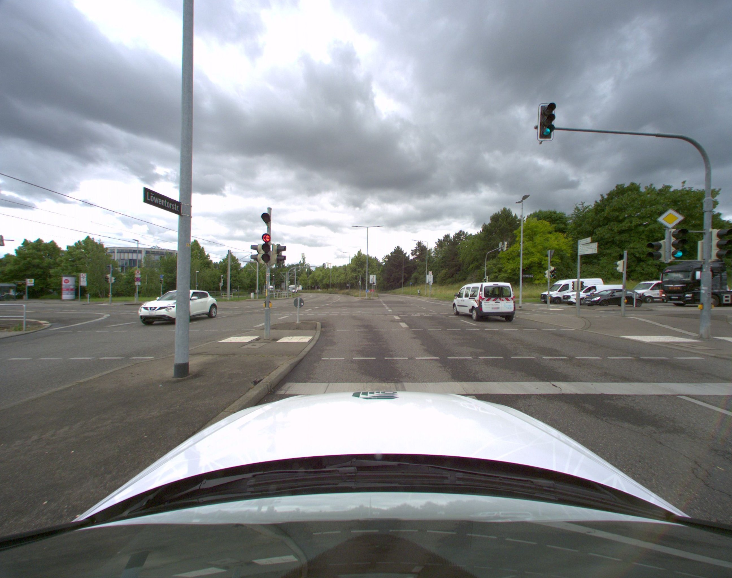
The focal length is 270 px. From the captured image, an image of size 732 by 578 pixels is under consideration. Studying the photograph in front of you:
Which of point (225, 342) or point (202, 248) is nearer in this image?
point (225, 342)

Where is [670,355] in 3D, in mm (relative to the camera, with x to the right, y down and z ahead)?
(6558, 1474, 5991)

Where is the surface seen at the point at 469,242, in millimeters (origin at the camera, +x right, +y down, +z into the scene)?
(22064, -9924, 61373)

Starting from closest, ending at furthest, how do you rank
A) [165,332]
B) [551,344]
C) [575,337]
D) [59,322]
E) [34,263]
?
1. [551,344]
2. [575,337]
3. [165,332]
4. [59,322]
5. [34,263]

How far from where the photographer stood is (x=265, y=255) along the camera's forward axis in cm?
788

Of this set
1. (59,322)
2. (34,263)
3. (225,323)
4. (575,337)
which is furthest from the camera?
(34,263)

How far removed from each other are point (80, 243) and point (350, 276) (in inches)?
2119

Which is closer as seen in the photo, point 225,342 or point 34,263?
point 225,342

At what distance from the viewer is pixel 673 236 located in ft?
133

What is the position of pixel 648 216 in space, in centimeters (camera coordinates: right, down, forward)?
(4130, -1043, 4081)

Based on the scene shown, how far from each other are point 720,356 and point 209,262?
72.5 m

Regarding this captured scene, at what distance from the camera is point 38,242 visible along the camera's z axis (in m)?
53.7

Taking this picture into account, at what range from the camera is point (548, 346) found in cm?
709

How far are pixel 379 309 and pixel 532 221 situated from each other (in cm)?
4003

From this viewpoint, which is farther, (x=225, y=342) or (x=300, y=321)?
(x=300, y=321)

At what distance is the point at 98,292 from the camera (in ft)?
151

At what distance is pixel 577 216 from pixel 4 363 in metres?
68.0

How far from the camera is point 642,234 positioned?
42.4m

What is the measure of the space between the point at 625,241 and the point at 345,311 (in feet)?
158

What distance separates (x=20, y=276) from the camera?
5141cm

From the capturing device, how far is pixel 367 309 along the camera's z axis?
20.7 metres

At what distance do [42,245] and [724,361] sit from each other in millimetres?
86549

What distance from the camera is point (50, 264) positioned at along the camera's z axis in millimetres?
52658
